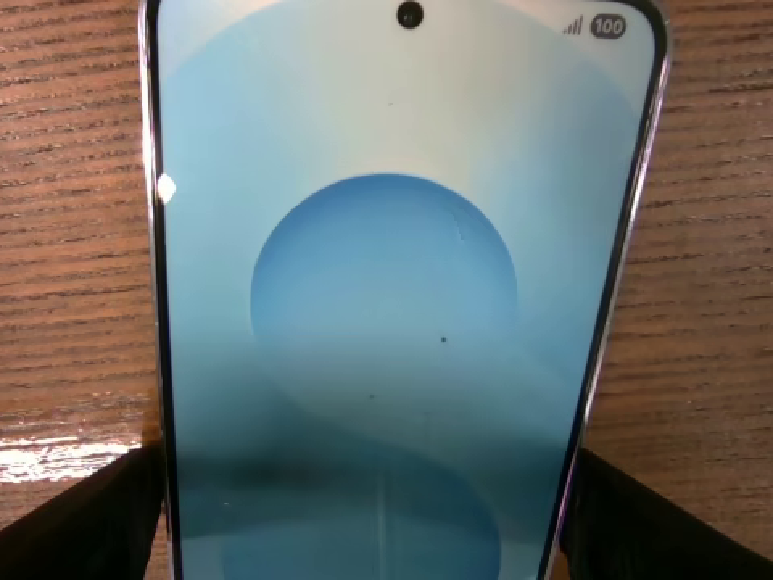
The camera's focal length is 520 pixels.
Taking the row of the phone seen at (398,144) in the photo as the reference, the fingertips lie below it.
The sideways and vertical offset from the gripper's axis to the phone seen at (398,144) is 0.6 centimetres to the right and 5.8 centimetres up.
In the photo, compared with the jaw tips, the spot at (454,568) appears lower.
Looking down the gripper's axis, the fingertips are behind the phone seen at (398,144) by 0.6 centimetres.
